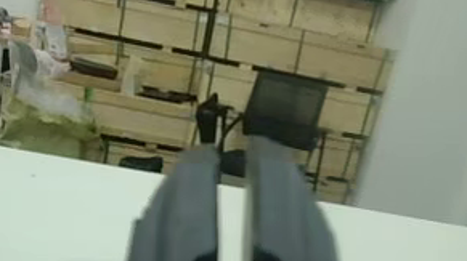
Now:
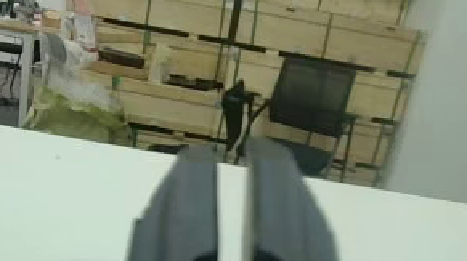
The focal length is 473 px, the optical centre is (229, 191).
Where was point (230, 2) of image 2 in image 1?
[204, 16]
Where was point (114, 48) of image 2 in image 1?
[86, 59]
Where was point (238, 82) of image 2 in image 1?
[212, 95]
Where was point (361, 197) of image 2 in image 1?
[339, 214]
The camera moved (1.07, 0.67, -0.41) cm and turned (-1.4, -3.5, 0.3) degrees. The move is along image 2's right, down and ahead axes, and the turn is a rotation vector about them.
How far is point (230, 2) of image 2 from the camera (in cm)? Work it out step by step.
In image 1: (204, 16)
Lens distortion: small
Corrected for the turn = (204, 16) rotated by (1.4, 3.5, -0.3) degrees = (232, 3)
Shift in x = 232 - 230 = 2 px, too small to triangulate
Depth ~ 271.4 cm
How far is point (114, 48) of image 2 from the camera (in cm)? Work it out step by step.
In image 1: (86, 59)
Lens distortion: small
Corrected for the turn = (86, 59) rotated by (1.4, 3.5, -0.3) degrees = (115, 49)
Shift in x = 115 - 114 = 1 px, too small to triangulate
Depth ~ 286.3 cm
